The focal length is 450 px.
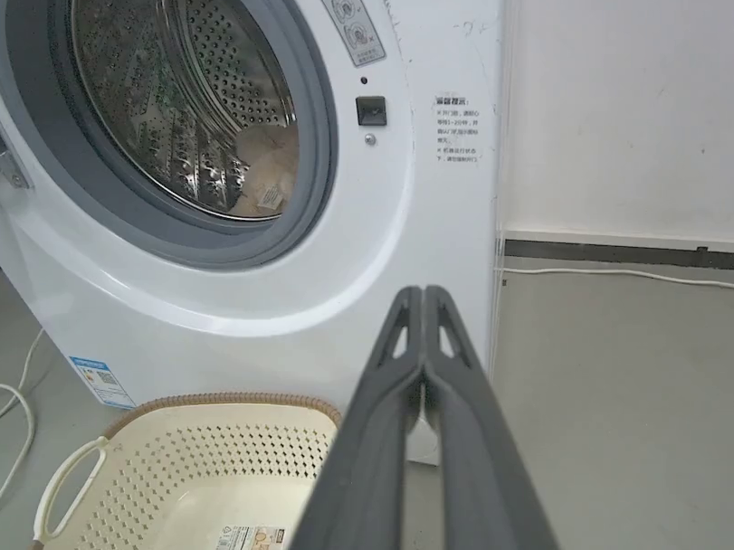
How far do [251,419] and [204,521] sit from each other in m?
0.153

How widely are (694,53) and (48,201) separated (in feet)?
2.984

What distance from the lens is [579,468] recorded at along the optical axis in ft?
1.860

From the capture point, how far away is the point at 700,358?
26.13 inches

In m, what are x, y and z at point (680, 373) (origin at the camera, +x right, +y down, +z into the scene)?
(0.493, 0.156, 0.650)

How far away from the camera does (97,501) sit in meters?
0.514

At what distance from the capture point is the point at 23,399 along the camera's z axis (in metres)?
0.815

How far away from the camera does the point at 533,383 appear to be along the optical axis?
687 millimetres

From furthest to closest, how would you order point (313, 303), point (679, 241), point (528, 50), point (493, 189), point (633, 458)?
point (679, 241)
point (528, 50)
point (633, 458)
point (313, 303)
point (493, 189)

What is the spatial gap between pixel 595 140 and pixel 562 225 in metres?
0.183

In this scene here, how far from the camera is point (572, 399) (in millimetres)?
651

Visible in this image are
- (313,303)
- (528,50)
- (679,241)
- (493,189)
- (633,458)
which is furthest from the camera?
(679,241)

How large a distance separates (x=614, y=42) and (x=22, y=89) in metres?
0.777

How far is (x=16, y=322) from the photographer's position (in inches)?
39.95

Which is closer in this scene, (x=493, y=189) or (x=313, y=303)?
(x=493, y=189)

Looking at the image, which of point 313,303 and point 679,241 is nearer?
point 313,303

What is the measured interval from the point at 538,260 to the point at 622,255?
0.168 metres

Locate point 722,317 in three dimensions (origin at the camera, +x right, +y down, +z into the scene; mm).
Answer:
(629, 77, 718)

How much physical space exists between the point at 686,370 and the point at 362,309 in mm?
569

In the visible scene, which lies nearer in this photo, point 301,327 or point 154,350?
point 301,327

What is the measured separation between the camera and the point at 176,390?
0.637 metres

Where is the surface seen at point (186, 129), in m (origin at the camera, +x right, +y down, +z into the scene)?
(-0.258, -0.210, 0.661)

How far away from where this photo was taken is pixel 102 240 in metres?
0.526
